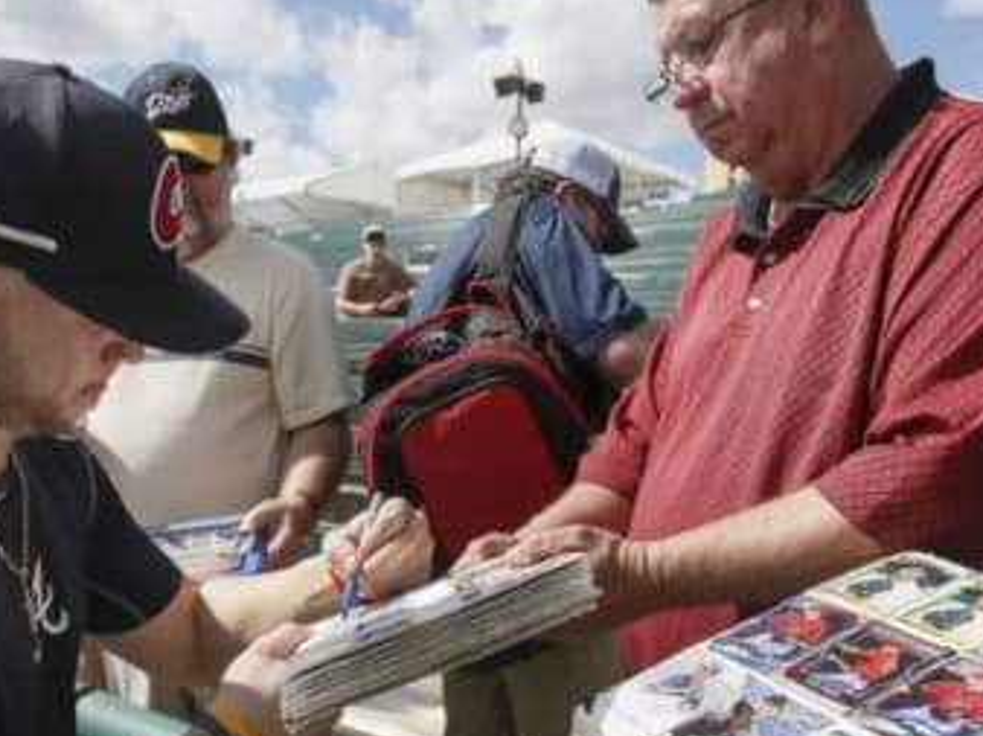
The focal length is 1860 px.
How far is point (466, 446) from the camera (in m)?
1.773
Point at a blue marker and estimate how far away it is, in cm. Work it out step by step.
Pixel: (356, 562)
Opposite edges: (341, 618), (376, 493)
Apparent size = sqrt((376 - 341)^2 + (618 - 493)^2) = 130 px
Real size ≈ 9.4 cm
Distance = focal length * real size / apparent size = 1860 * 9.4 / 130 = 134.5 cm
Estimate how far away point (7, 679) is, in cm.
113.2
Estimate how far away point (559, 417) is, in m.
1.772
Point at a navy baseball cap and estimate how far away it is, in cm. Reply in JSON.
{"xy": [47, 196], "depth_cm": 109.6}
